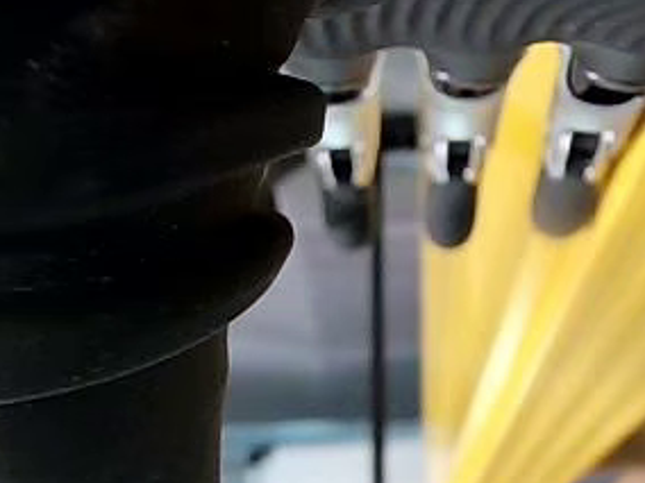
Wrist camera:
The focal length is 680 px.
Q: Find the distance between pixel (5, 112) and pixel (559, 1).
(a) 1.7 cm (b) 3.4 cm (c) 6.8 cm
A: (c) 6.8 cm
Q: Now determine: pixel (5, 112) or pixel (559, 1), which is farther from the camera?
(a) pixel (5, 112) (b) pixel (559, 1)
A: (b) pixel (559, 1)
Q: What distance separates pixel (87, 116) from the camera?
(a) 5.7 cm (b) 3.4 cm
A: (a) 5.7 cm
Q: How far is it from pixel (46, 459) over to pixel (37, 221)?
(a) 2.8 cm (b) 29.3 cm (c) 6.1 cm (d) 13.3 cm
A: (a) 2.8 cm
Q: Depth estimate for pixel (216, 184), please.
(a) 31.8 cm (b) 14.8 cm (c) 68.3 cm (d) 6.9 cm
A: (d) 6.9 cm
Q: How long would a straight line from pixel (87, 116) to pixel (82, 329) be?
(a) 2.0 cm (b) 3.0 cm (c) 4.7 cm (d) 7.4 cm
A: (a) 2.0 cm
